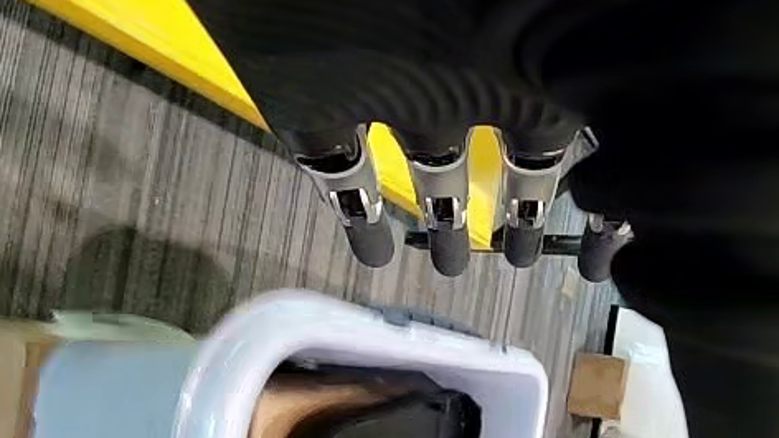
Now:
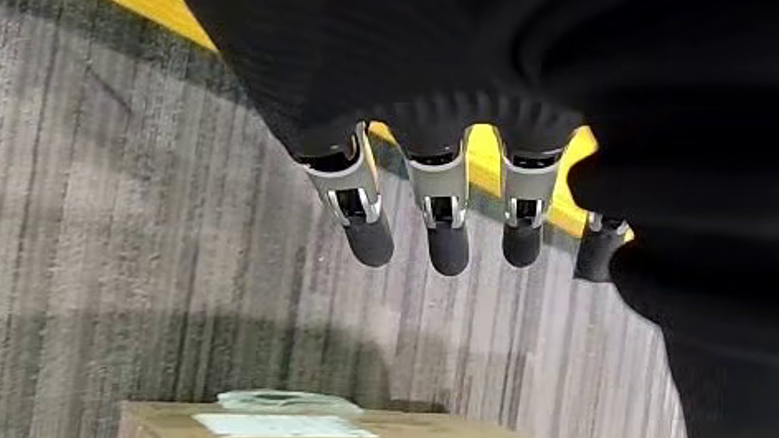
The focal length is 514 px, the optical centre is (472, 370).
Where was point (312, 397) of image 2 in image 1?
[145, 324]
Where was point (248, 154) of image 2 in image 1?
[86, 102]
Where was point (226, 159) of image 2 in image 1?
[64, 104]
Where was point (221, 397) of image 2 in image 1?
[57, 316]
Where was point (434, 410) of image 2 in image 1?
hidden
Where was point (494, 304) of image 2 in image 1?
[324, 261]
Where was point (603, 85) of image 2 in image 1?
on the gripper
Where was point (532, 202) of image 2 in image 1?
on the gripper
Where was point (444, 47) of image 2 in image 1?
on the gripper
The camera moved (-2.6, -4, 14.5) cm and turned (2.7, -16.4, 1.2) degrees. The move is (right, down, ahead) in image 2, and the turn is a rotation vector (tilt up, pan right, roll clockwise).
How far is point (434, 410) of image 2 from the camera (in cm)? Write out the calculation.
Same point in image 1: hidden, so can't triangulate
Depth by eye ≈ 64.8 cm
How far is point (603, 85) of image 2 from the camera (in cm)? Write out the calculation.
Same point in image 1: it moves with the camera, so can't triangulate
Depth by eye ≈ 6.1 cm
